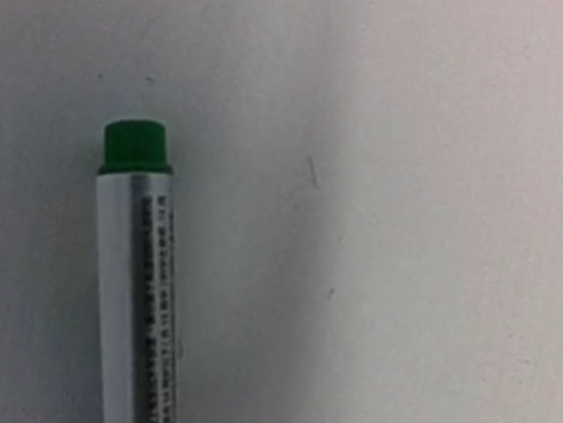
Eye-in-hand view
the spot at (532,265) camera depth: 117 mm
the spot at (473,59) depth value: 116 mm
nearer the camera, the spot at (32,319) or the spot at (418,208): the spot at (32,319)
